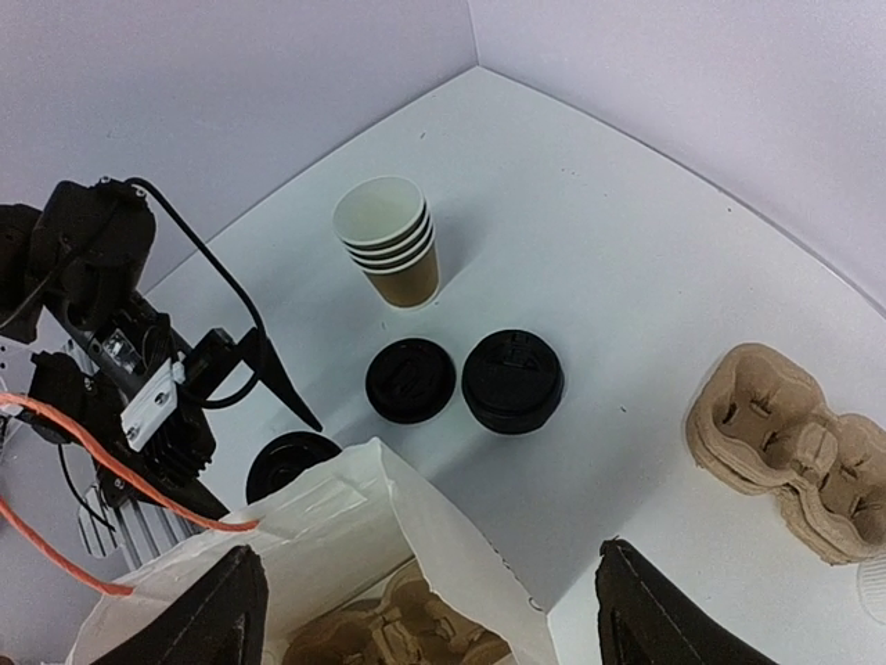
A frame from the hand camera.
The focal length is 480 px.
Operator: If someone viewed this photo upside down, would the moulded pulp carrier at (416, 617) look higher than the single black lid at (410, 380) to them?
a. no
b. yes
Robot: b
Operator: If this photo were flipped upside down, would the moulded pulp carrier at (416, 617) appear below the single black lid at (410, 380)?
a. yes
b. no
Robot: b
